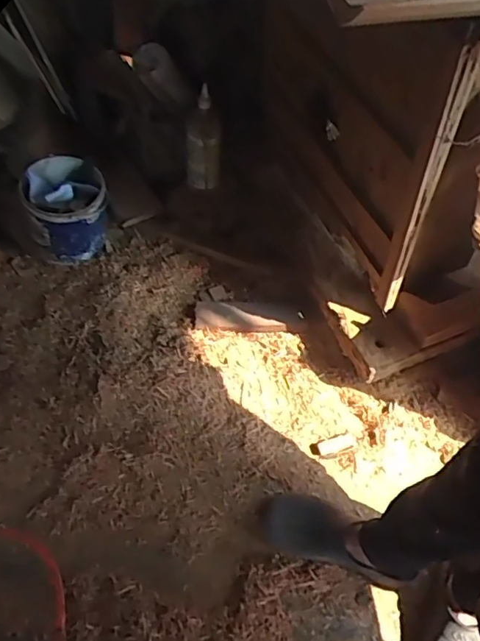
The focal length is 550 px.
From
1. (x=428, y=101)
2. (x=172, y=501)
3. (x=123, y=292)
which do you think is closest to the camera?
(x=428, y=101)

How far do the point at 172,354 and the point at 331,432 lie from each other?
37.4 centimetres

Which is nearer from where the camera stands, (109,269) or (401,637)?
(401,637)

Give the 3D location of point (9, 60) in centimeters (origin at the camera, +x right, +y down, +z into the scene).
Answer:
(-78.7, -88.5, 186.8)

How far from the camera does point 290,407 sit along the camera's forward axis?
1.170 m

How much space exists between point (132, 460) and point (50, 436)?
7.11 inches

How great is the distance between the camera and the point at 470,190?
35.86 inches

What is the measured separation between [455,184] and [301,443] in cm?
57.1

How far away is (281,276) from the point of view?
4.315 feet

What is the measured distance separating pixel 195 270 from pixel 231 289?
11.1 cm

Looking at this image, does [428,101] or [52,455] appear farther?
[52,455]

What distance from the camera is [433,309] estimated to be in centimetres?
109.2

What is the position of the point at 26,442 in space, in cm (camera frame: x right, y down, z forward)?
(-43.2, 24.7, 111.9)

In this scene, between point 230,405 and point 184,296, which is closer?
point 230,405

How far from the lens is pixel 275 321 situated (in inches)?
49.51

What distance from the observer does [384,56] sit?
58.5 cm

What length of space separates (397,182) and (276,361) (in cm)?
49.3

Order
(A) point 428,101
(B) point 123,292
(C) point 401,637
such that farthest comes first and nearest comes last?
(B) point 123,292, (C) point 401,637, (A) point 428,101

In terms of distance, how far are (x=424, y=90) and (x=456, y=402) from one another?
0.688 metres

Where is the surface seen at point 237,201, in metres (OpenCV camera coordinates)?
(-0.008, -0.309, 1.429)

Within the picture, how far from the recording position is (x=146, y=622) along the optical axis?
0.940 m

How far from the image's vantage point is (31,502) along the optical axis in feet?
3.484

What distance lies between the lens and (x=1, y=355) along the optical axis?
1.219m
